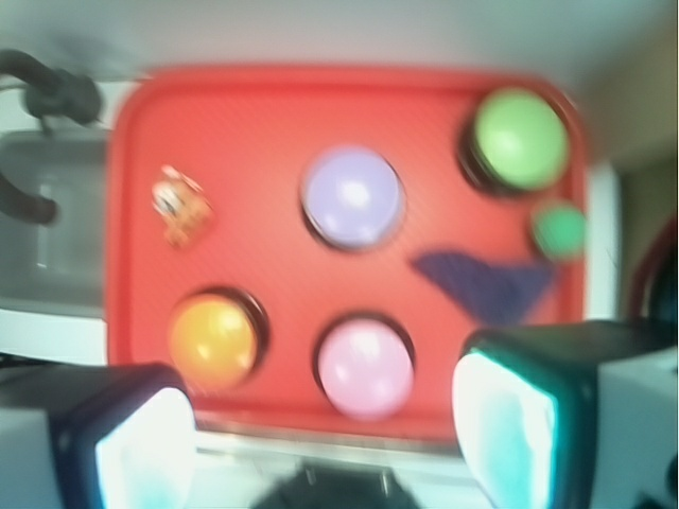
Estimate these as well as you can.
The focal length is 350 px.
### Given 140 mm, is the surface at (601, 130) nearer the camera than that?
no

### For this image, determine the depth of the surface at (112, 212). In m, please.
0.295 m

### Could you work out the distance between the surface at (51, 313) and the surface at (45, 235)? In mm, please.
76 mm

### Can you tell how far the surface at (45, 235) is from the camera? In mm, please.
323 mm

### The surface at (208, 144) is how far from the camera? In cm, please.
30.0 cm

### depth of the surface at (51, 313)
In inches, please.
12.5 in

